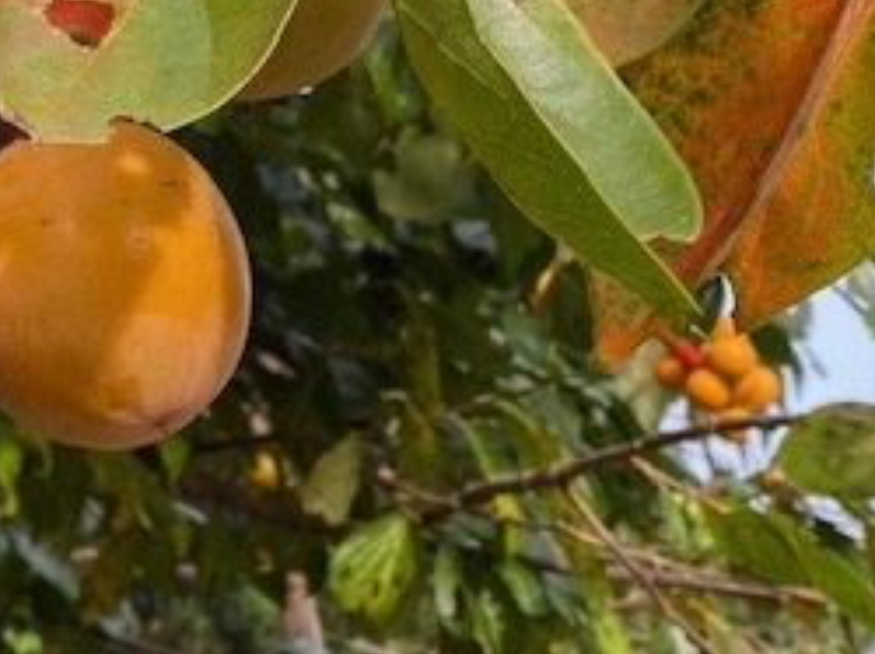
How far does the camera sit from the green leaf at (533, 96) (cm)? Digits only.
48

